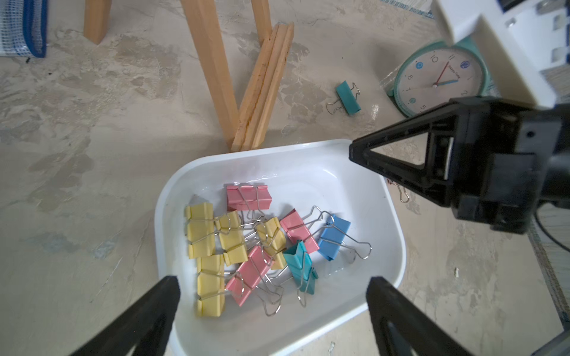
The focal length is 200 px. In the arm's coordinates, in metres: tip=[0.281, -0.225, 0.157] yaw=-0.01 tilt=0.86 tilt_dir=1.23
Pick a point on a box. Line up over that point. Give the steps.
Box: pixel (401, 241)
Where the gripper would land: (233, 264)
Error right in the picture ≈ 0.178 m
Error up in the picture ≈ 0.020 m
Picture right, in the arm's axes = (cos(yaw), sin(yaw)) = (cos(-0.01), sin(-0.01)) = (1.000, -0.010)
Picture up, in the arm's axes = (-sin(yaw), cos(yaw)) = (0.010, 1.000)
Move = error right × picture right + error up × picture up = 0.178 × (1.000, -0.010) + 0.020 × (0.010, 1.000) = (0.178, 0.018) m
Goal = tip + move = (0.281, -0.225) + (0.178, 0.018) = (0.459, -0.207) m
Distance to move = √(0.178² + 0.018²) = 0.179 m
Already lined up (within 0.02 m)? 0.179 ≥ 0.02, so no
